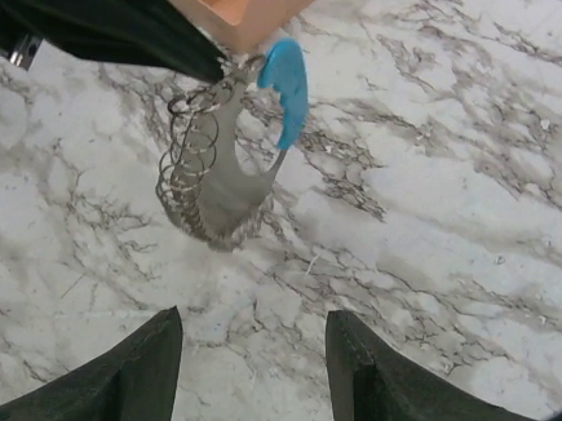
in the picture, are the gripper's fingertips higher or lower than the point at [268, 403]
higher
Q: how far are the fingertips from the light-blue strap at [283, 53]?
6.3 in
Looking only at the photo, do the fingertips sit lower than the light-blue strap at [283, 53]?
yes
